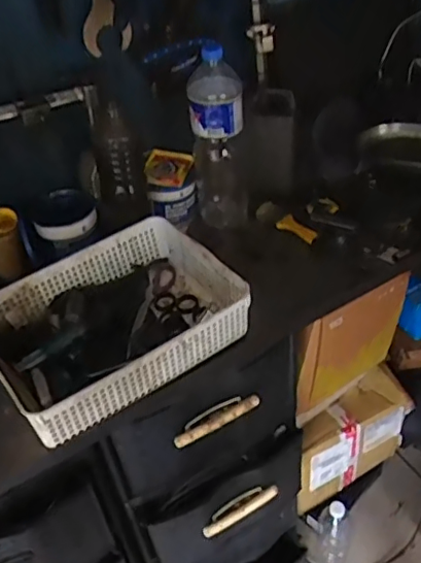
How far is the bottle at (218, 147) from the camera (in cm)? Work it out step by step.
Endpoints: (211, 41), (224, 228)
Actual size ≈ 31.5 cm
Size in the image = √((224 - 211)² + (228 - 41)²) = 187 px
Focal length ≈ 600 px
Distance = focal length · actual size / size in the image = 600 · 31.5 / 187 = 101.1 cm
